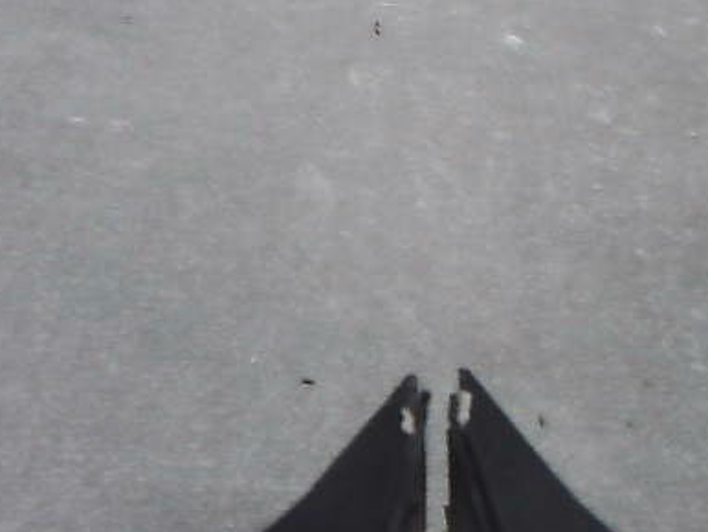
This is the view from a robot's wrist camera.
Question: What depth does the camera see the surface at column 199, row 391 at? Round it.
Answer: I'd say 26 cm.

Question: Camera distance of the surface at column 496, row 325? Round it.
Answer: About 29 cm from the camera.

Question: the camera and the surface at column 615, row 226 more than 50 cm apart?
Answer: no

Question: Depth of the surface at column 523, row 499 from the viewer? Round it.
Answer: The surface at column 523, row 499 sits about 9 cm away.

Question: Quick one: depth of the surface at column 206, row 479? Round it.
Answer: Close to 24 cm.

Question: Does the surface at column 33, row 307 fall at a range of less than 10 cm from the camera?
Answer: no

